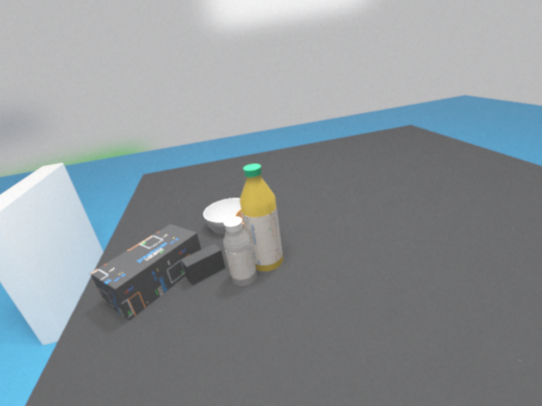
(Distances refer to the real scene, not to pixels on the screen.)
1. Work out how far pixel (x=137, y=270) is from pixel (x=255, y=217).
22.1 centimeters.
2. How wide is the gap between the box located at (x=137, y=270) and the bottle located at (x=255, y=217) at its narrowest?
10.2 centimeters.
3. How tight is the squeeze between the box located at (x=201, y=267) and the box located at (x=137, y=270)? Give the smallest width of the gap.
0.7 centimeters.
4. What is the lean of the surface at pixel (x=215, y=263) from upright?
0°.
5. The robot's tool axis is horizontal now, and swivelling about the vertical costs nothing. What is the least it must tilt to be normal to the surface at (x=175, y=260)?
0°.
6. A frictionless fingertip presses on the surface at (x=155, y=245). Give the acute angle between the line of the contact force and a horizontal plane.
90°.
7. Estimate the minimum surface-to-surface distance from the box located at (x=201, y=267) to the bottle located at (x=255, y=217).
5.2 centimeters.
